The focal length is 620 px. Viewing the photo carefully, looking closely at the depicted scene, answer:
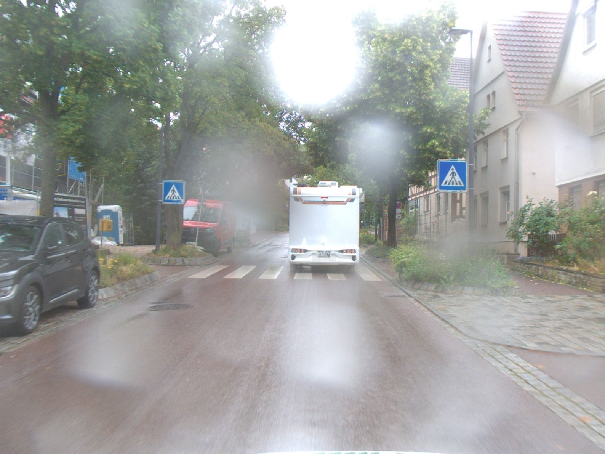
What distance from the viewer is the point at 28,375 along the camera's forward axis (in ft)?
20.7

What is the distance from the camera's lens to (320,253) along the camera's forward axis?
18.9 m

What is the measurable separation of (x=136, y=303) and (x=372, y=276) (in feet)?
28.3

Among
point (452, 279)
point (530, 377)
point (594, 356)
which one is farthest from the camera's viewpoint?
point (452, 279)

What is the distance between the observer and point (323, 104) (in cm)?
2650

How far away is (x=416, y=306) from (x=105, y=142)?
22.1 feet

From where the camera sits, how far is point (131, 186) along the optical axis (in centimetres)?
4301

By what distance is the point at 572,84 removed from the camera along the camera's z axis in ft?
65.1

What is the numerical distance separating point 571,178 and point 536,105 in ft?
16.6

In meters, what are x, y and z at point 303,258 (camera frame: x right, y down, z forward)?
(0.02, 0.91, 18.91)

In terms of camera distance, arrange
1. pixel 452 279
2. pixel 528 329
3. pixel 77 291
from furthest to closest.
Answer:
pixel 452 279, pixel 77 291, pixel 528 329

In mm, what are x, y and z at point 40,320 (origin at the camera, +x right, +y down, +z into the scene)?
(-3741, 1263, 8939)

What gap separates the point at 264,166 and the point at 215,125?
1344cm

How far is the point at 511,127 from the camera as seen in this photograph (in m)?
25.4

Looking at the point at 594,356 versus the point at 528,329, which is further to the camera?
the point at 528,329

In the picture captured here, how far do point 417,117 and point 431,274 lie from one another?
10.9 meters

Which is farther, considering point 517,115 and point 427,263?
point 517,115

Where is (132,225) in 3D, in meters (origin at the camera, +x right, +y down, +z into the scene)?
(-11.02, -0.08, 40.32)

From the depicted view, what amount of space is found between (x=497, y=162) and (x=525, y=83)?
11.7ft

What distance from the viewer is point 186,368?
6.83 m

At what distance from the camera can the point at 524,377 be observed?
21.3 ft

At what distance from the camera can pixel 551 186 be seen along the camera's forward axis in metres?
24.0

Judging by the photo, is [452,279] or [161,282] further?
[161,282]
